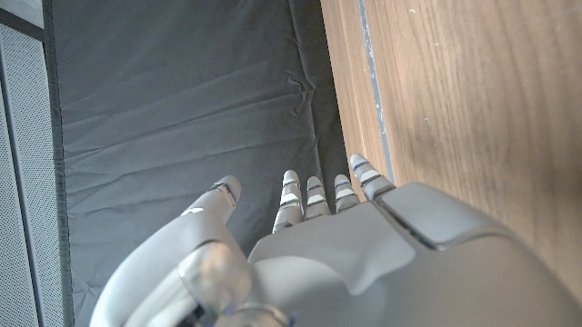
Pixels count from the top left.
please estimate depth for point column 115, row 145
57.8cm.
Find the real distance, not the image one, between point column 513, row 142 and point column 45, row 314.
98.4cm.
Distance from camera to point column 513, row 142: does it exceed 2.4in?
Yes.
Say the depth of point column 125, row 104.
58.5cm.
